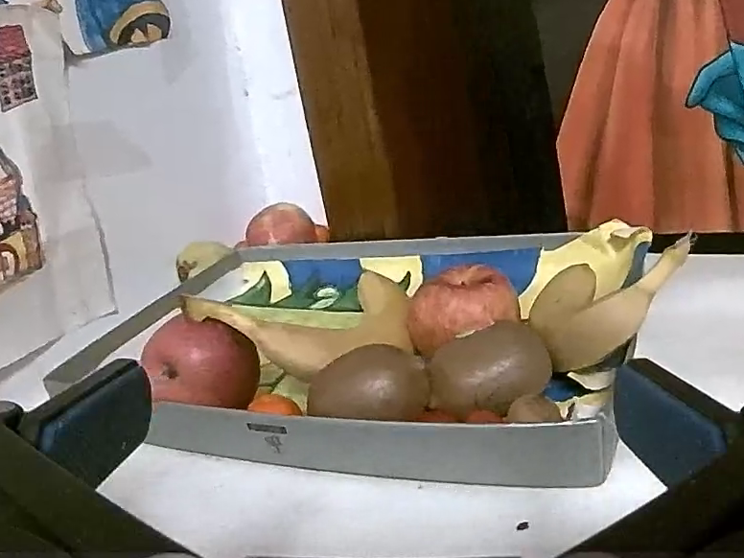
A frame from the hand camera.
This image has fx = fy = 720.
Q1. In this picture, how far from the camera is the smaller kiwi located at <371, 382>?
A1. 33.7 cm

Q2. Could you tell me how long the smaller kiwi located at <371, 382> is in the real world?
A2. 5.8 cm

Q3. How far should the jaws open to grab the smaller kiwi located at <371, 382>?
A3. 3.7 cm

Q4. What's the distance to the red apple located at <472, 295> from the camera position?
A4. 40.4 cm

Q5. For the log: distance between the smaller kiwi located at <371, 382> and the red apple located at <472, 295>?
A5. 9.3 cm

